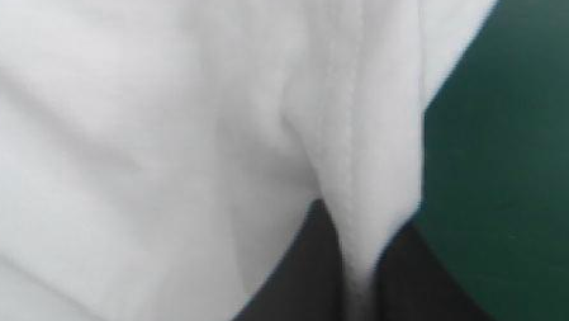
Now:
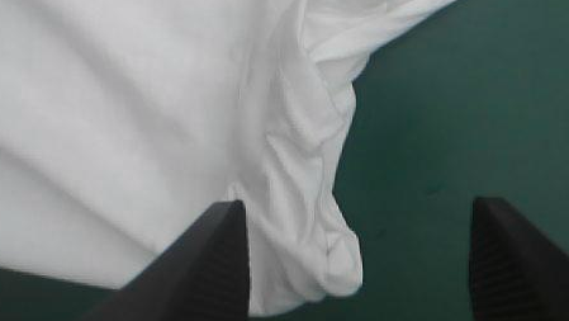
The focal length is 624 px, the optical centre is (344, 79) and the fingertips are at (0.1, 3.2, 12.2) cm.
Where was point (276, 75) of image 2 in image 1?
[246, 58]
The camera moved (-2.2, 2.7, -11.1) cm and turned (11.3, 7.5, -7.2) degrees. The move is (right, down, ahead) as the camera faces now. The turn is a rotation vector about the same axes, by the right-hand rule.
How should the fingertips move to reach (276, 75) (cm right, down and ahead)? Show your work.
In image 1: (246, 58)
Lens distortion: small
With the camera's turn undone = (246, 58) rotated by (-11.3, -7.5, 7.2) degrees = (154, 165)
Disparity in x = 154 - 276 = -122 px
Pixels from centre = 154 - 344 = -190 px
Depth = (focal length × move right - pixels from centre × move ahead) / disparity = (624 × (-2.2) - (-190) × (-11.1)) / (-122) = (-1372.8 - 2109) / (-122) = -3481.8 / (-122) = 28.5 cm
Right of the camera = (x - centre x) × depth / focal length = (276 - 344) × 28.5 / 624 = -3.1 cm
Down from the camera = (y - centre y) × depth / focal length = (75 - 79) × 28.5 / 624 = -0.2 cm
Offset = (right, down, depth) - fingertips = (-3.1, -0.2, 28.5) - (0.1, 3.2, 12.2) = (-3.2, -3.4, 16.3) cm
Between the fingers? no
